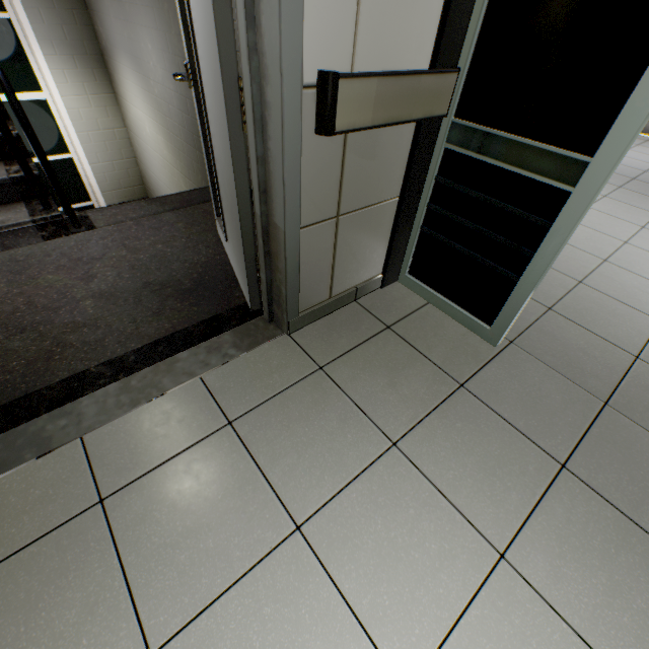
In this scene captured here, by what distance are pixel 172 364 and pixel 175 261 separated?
910 mm

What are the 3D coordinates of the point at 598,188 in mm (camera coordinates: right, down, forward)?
(1015, -504, 1200)

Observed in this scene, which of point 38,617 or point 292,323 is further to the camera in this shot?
point 292,323

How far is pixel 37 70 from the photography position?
4840 mm

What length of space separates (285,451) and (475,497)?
2.48 feet

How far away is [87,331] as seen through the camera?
1711mm

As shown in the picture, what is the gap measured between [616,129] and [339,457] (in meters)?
1.54

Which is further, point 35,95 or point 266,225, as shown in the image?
point 35,95

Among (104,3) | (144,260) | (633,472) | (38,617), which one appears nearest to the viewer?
(38,617)

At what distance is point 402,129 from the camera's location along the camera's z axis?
1451 millimetres

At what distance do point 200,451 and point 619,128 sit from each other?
191 centimetres

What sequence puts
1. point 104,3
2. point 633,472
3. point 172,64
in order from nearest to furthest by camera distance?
point 633,472 < point 172,64 < point 104,3

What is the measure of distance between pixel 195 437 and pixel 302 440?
1.46 ft

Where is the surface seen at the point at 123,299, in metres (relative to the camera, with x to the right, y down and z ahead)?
(-1.18, -0.15, 1.90)

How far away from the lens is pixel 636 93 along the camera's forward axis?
3.39ft

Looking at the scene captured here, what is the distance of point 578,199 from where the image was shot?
1.26 metres

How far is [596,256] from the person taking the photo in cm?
262

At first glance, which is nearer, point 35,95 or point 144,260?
point 144,260

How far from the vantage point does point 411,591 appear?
1032 millimetres

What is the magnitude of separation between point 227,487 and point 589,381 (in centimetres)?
184

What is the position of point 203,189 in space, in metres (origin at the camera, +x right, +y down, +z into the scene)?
(-1.13, -1.26, 3.03)

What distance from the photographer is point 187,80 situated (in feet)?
5.55

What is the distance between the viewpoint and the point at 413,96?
1.31m
